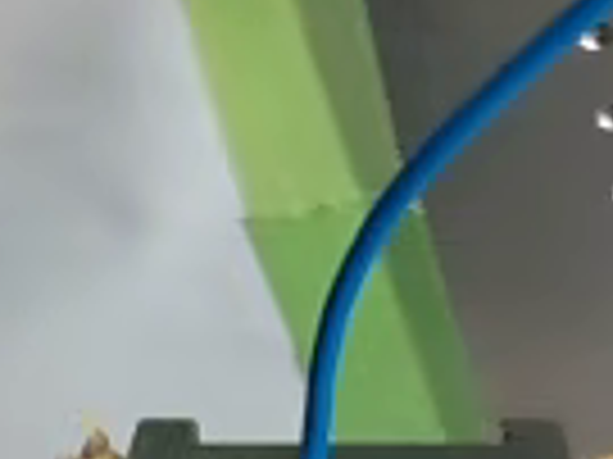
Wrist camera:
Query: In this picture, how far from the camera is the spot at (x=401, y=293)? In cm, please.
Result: About 33.6 cm
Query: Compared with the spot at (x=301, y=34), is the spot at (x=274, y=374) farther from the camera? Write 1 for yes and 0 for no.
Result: 1
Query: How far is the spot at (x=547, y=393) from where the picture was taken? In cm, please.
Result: About 34.8 cm
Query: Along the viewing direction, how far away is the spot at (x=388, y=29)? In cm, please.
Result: About 29.0 cm
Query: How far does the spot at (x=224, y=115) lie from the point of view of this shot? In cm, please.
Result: About 31.2 cm
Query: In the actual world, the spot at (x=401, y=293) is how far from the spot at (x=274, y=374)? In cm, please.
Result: About 4.8 cm
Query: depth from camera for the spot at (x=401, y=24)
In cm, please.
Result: About 28.8 cm
